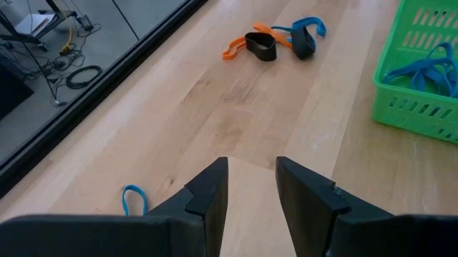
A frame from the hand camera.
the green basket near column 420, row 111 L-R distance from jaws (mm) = right 144
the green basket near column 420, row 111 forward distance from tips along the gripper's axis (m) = 0.085
